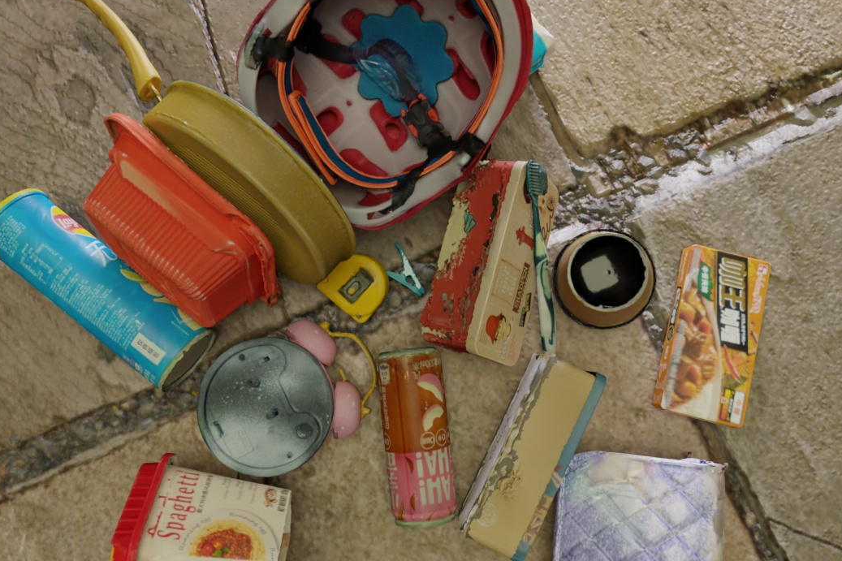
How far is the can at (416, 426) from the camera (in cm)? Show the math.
Opposite edges: (407, 349), (426, 527)
Physical span across the line of sight ≈ 15.6 cm
Apparent span = sqrt((426 - 407)^2 + (527 - 349)^2) = 179 px
Focal length ≈ 750 px
Distance from the camera = focal length * physical span / apparent span = 750 * 15.6 / 179 = 65.4 cm
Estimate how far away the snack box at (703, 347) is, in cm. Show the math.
Opposite edges: (727, 252), (695, 418)
Physical span across the line of sight ≈ 15.4 cm
Apparent span = sqrt((727 - 695)^2 + (418 - 252)^2) = 169 px
Distance from the camera = focal length * physical span / apparent span = 750 * 15.4 / 169 = 68.3 cm
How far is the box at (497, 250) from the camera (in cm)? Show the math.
Opposite edges: (521, 161), (468, 352)
Physical span across the line of sight ≈ 17.4 cm
Apparent span = sqrt((521 - 468)^2 + (352 - 161)^2) = 198 px
Distance from the camera = focal length * physical span / apparent span = 750 * 17.4 / 198 = 65.9 cm
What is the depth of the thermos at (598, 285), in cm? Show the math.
Opposite edges: (553, 277), (655, 277)
Physical span across the line of sight ≈ 8.7 cm
Apparent span = 655 - 553 = 102 px
Distance from the camera = focal length * physical span / apparent span = 750 * 8.7 / 102 = 64.0 cm
